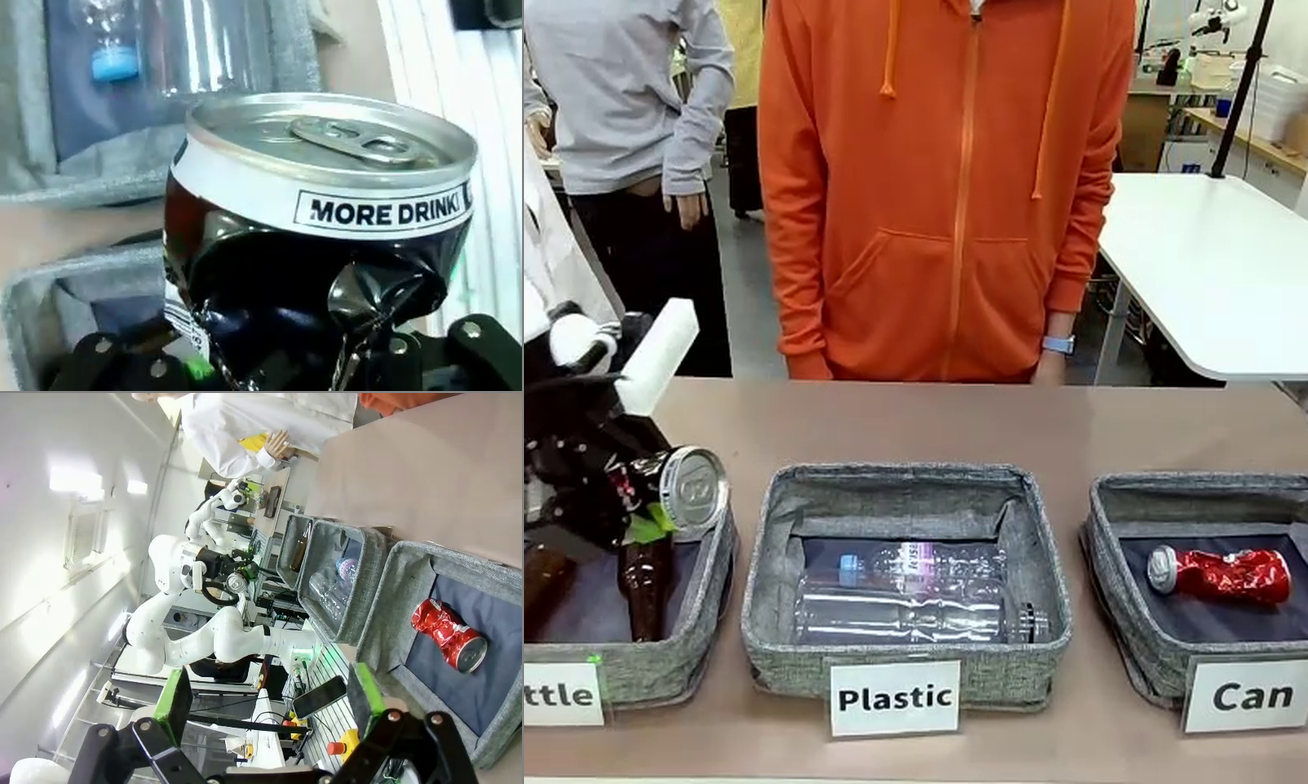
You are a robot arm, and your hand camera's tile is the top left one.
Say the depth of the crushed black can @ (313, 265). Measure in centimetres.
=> 10.1
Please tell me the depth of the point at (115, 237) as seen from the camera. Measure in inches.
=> 14.5
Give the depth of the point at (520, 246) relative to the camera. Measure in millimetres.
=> 469
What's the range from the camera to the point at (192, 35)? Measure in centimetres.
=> 31.5
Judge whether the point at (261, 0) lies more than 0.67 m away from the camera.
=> No
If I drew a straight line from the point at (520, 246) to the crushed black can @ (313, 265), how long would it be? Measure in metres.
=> 0.451
